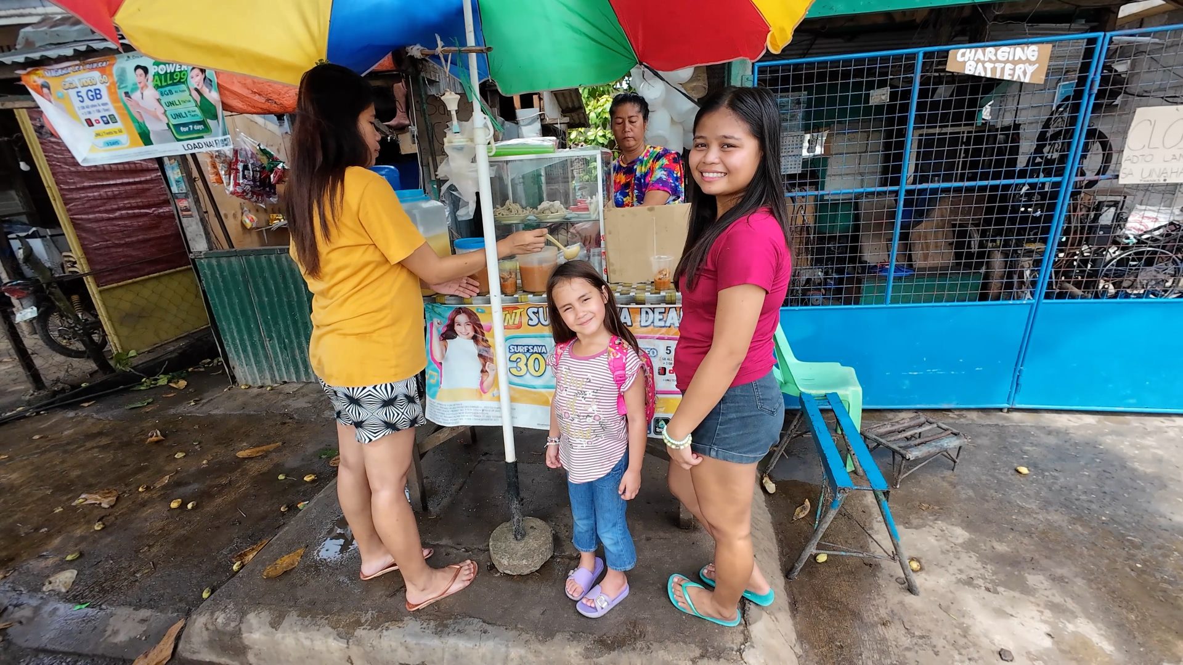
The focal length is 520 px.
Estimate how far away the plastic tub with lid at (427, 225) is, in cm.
269.1
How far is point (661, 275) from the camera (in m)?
2.498
